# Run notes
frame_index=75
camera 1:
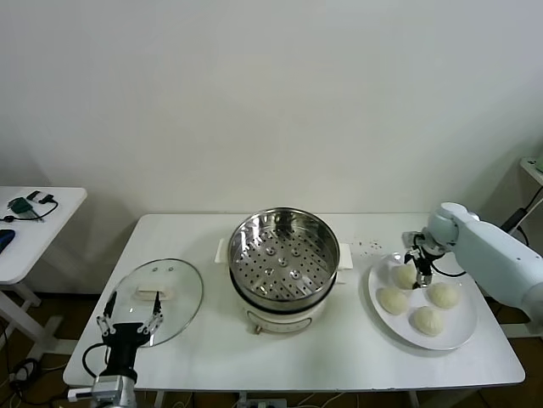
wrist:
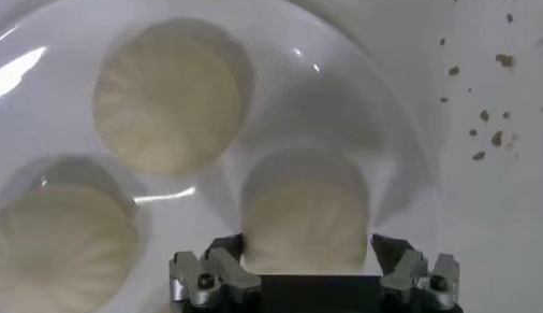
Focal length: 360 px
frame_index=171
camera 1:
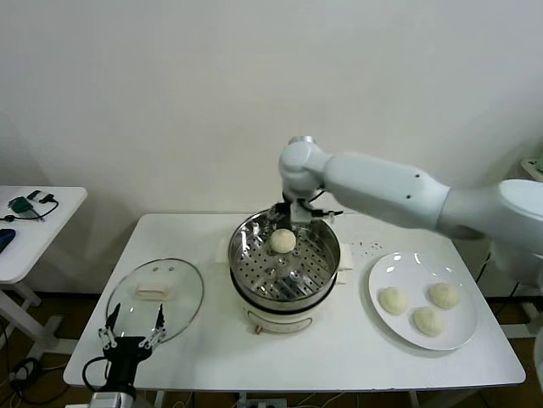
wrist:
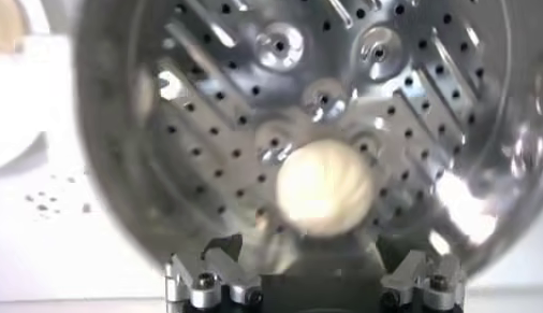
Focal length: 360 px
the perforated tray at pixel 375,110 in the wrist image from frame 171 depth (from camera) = 11.2 inches
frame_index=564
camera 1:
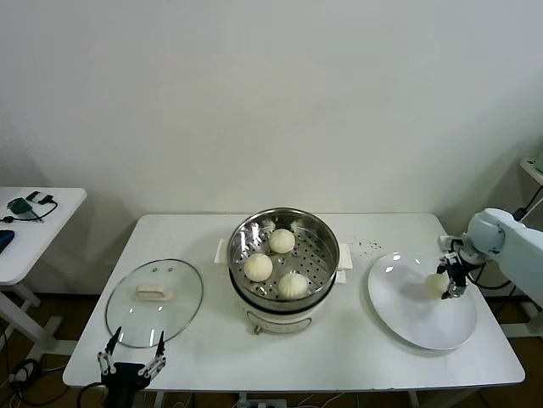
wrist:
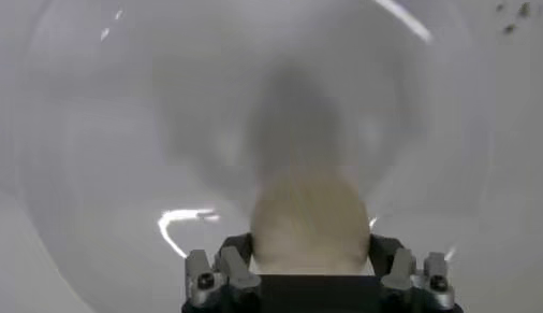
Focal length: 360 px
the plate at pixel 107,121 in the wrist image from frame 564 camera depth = 9.9 inches
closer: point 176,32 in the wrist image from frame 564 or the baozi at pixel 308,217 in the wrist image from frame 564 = the baozi at pixel 308,217 in the wrist image from frame 564
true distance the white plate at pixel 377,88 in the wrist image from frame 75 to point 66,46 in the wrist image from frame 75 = 7.3 inches
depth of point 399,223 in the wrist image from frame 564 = 10.4 inches
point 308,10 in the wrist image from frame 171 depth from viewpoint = 10.2 inches
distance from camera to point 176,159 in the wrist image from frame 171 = 11.7 inches
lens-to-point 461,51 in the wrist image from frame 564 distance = 9.9 inches
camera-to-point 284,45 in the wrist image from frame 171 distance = 10.6 inches
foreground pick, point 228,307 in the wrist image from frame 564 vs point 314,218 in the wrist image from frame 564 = point 228,307 in the wrist image from frame 564
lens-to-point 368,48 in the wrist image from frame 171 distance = 10.6 inches
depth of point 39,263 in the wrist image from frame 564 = 10.2 inches
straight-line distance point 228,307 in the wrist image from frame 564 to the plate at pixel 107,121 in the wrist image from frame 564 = 6.5 inches
